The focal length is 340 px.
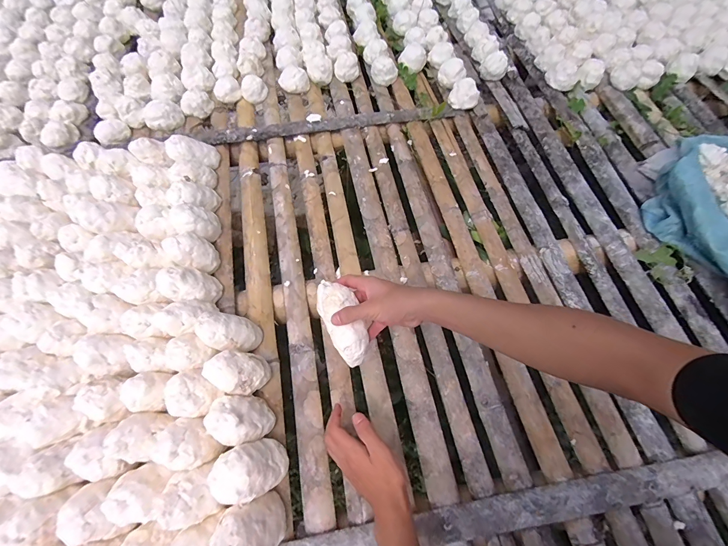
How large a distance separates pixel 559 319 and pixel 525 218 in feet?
1.399

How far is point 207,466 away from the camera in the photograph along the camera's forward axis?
50.8 cm

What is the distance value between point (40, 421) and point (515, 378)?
0.757 m

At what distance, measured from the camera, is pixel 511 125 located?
33.40 inches

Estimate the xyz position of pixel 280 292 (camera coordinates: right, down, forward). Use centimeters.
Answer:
(-17.2, 4.0, 69.9)

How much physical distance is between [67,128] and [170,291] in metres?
0.607

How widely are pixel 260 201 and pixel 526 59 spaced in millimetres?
830

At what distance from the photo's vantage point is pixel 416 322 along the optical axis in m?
0.483

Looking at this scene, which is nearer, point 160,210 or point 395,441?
point 395,441

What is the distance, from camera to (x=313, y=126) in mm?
857

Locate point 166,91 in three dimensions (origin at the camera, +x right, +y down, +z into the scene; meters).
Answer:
(-0.515, -0.471, 0.883)

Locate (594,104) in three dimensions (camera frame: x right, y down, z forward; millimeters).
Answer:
(586, -427, 863)

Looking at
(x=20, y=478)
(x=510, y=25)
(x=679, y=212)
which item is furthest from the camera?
(x=510, y=25)

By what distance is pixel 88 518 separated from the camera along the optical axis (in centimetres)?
46.2

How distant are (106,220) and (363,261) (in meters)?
0.514

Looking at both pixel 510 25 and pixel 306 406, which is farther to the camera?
pixel 510 25

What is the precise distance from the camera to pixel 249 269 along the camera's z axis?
720 millimetres

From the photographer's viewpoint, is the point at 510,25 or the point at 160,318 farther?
the point at 510,25

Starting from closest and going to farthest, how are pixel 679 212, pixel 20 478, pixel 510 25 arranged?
pixel 20 478
pixel 679 212
pixel 510 25

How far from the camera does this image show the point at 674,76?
85.6cm

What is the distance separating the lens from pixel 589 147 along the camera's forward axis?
804 mm

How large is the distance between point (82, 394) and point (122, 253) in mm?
246

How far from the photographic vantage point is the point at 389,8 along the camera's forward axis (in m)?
1.031
